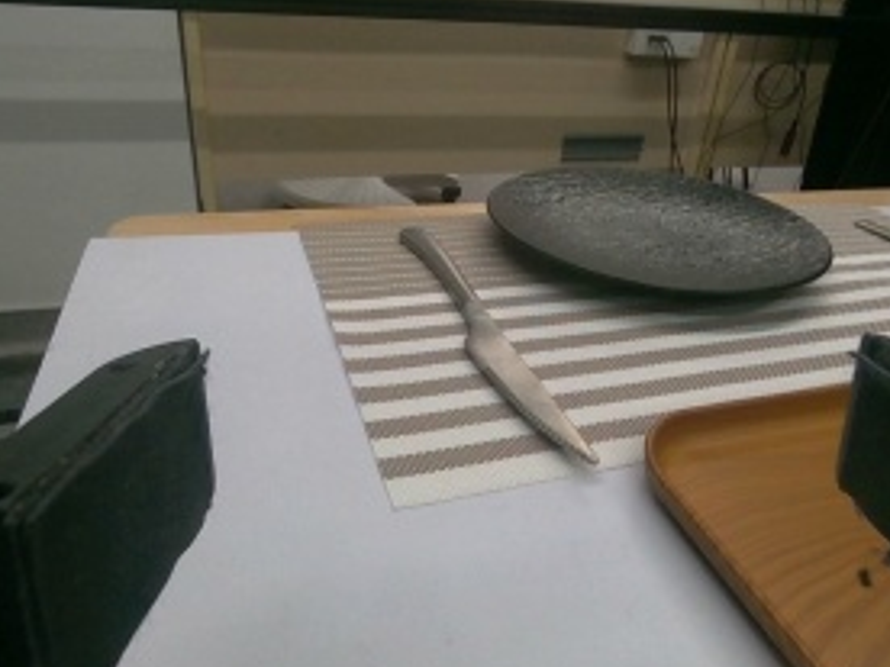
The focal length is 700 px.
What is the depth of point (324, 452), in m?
0.25
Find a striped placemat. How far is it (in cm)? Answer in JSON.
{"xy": [633, 352], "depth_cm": 32.9}
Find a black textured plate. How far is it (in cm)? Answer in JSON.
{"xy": [662, 230], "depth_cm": 45.7}
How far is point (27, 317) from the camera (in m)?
1.39
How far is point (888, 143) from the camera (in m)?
1.42
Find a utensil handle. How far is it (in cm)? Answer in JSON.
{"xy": [414, 236], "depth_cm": 42.3}
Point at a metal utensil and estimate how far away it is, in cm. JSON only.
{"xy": [504, 368], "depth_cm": 30.6}
